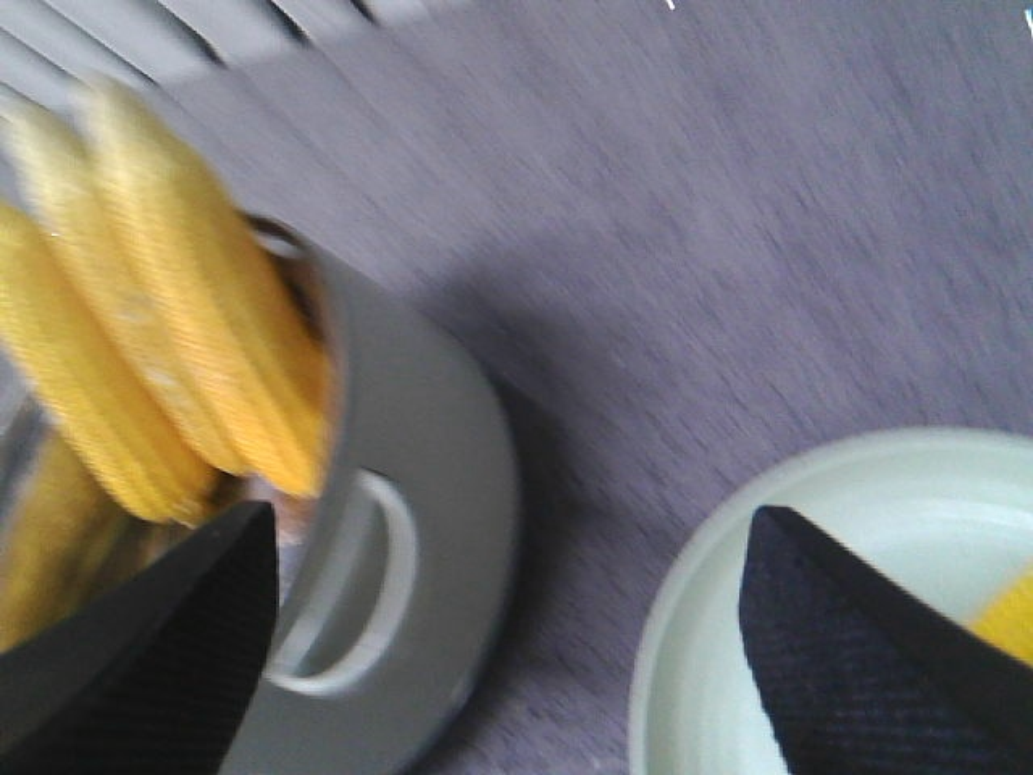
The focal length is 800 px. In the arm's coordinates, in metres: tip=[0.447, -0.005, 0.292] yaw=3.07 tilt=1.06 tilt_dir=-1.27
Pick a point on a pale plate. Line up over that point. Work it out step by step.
Pale plate: pixel (930, 504)
Going straight down, the gripper lands at: (847, 751)
Error right in the picture ≈ 0.048 m
Error up in the picture ≈ 0.073 m
Picture right, in the arm's axes = (cos(yaw), sin(yaw)) = (cos(3.07), sin(3.07)) = (-0.997, 0.072)
Picture up, in the arm's axes = (-sin(yaw), cos(yaw)) = (-0.072, -0.997)
Move = error right × picture right + error up × picture up = 0.048 × (-0.997, 0.072) + 0.073 × (-0.072, -0.997) = (-0.053, -0.069) m
Goal = tip + move = (0.447, -0.005) + (-0.053, -0.069) = (0.394, -0.074) m
Length of the move = √((-0.053)² + (-0.069)²) = 0.087 m
Lined up already (within 0.02 m)? 0.087 ≥ 0.02, so no
